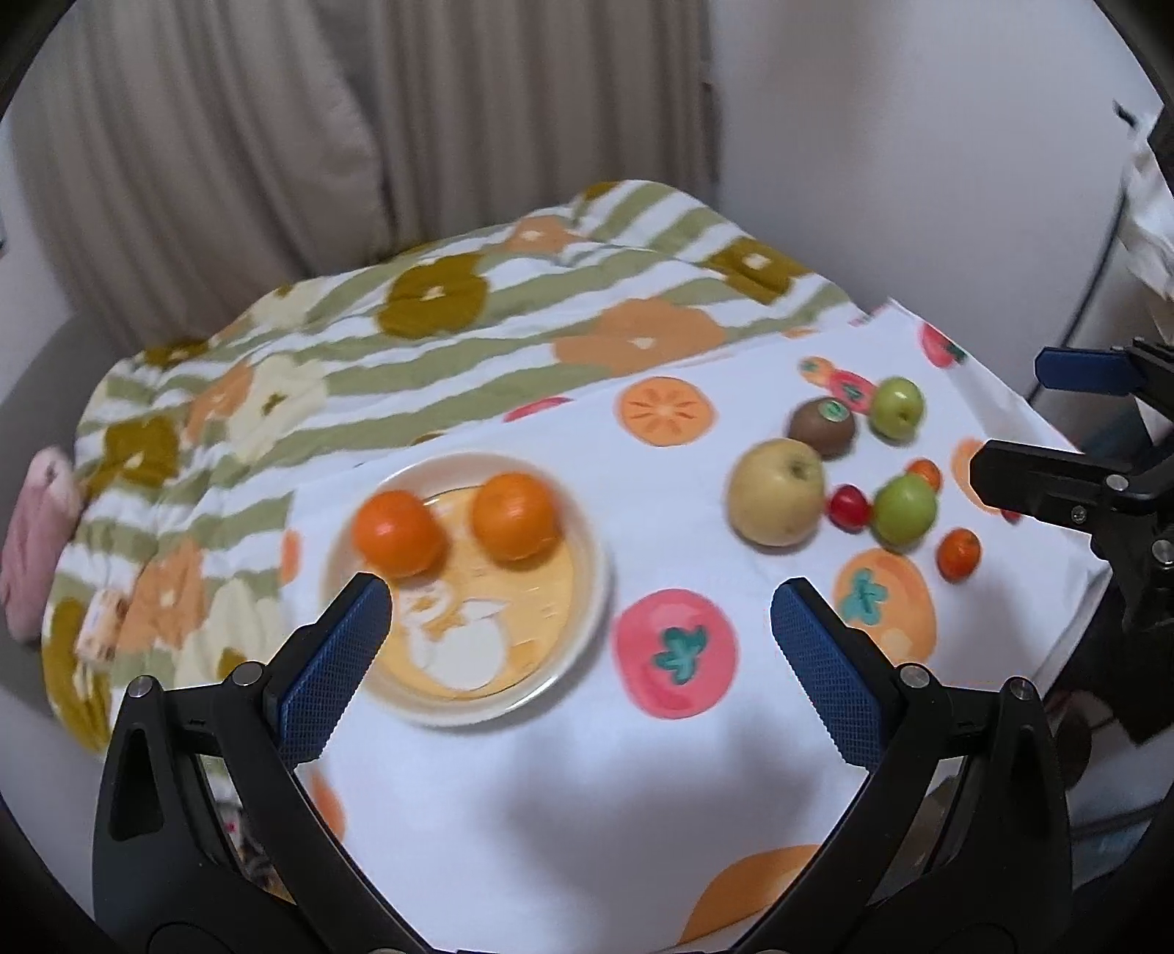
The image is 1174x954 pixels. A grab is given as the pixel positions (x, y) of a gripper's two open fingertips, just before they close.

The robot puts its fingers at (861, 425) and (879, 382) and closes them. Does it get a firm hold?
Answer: No

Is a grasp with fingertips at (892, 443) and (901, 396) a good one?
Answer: Yes

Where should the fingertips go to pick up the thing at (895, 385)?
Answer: [[864, 396], [917, 439]]

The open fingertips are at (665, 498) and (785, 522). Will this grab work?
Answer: No

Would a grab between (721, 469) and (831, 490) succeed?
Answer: Yes

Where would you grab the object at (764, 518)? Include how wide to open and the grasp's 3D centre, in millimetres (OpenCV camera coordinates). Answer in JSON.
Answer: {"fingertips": [[716, 473], [834, 523]], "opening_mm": 90, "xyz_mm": [129, 33, 282]}

